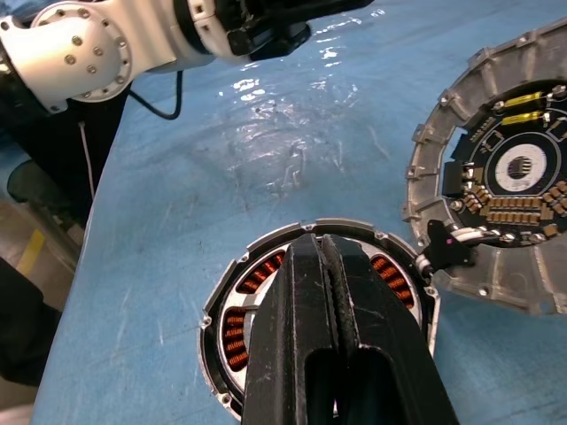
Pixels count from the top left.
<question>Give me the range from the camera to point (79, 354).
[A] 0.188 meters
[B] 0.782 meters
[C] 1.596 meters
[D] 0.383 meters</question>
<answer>[A]</answer>
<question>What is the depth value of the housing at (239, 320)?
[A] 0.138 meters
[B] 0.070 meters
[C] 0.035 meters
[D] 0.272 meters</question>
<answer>[A]</answer>
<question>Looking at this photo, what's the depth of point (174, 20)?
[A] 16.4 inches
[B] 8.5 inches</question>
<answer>[B]</answer>
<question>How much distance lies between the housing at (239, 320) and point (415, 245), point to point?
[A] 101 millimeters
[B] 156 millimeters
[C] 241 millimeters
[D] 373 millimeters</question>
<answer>[A]</answer>
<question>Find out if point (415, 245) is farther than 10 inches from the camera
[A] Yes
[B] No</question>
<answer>[B]</answer>
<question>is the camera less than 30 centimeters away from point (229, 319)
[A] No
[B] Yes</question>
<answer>[B]</answer>
